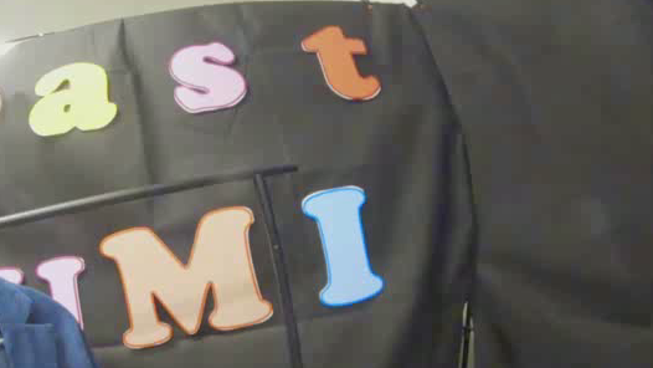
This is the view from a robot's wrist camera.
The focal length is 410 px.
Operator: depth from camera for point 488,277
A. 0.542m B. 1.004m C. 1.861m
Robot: B.
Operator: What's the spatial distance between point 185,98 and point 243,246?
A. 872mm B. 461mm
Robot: B.
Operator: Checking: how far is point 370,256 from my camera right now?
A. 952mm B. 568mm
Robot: A.
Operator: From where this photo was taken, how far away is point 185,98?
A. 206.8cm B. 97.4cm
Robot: B.
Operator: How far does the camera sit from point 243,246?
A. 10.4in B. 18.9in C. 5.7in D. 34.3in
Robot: D.
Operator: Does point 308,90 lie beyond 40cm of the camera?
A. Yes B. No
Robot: A.
